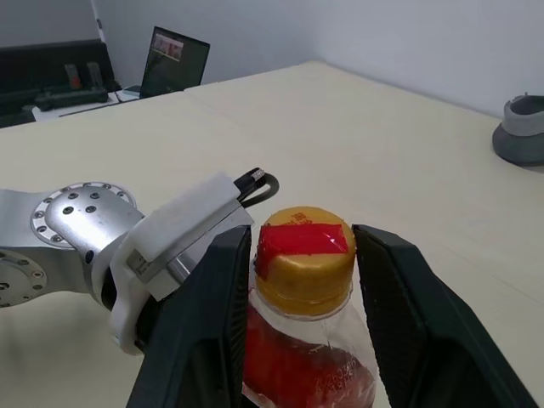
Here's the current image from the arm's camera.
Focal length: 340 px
Depth check: which is nearer the camera, the point at column 328, row 329 or the point at column 49, row 117?
The point at column 328, row 329.
From the camera, how far is the yellow cap @ column 304, row 256 in millimetres? A rough figure will do.
82 mm.
Which object, the point at column 342, row 369 or the point at column 233, row 255, has more distance to the camera?
The point at column 342, row 369.
As seen in the photo, which lies farther from the camera: the point at column 186, row 204 or the point at column 521, row 387?
The point at column 186, row 204.
